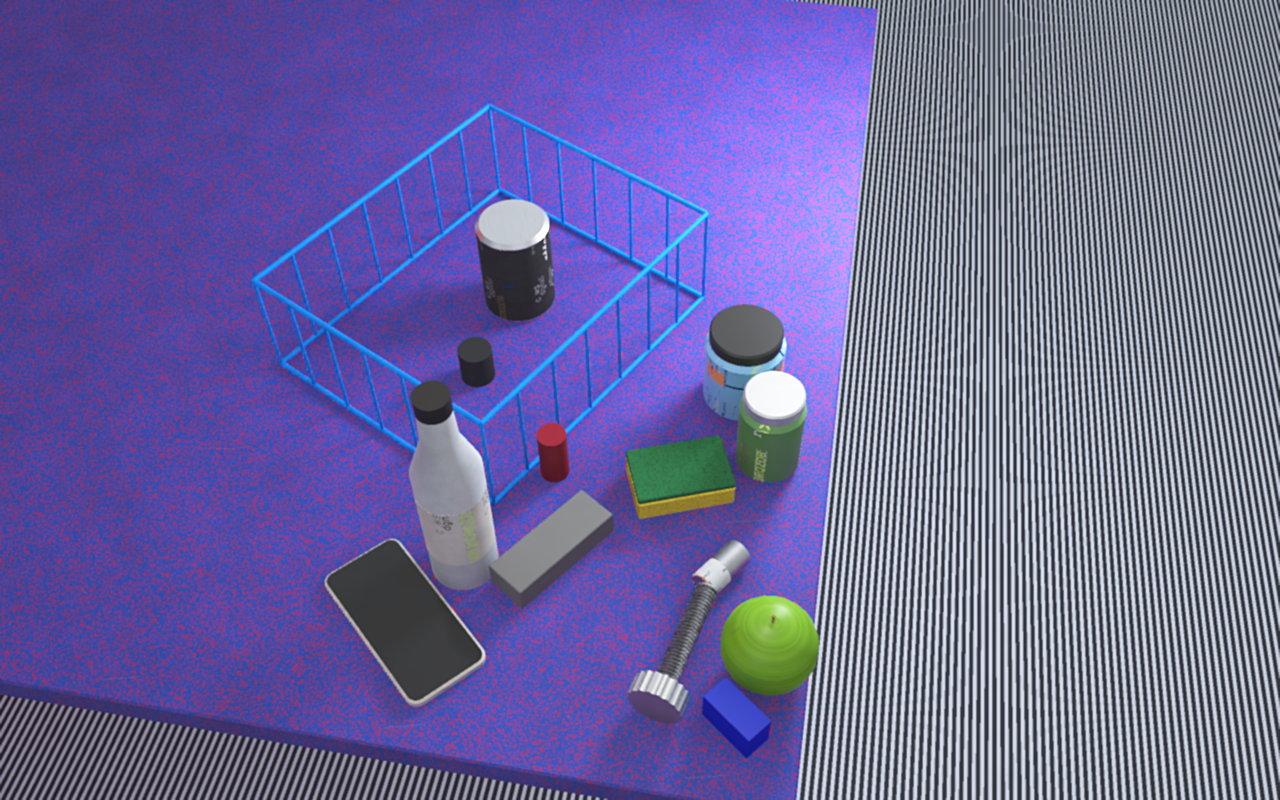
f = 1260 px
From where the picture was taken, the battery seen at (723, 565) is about 1092 millimetres away.
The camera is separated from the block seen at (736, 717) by 994 millimetres.
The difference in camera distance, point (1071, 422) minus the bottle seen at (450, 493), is 1201 millimetres.
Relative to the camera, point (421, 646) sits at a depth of 1063 millimetres.
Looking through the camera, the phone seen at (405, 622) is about 1078 millimetres away.
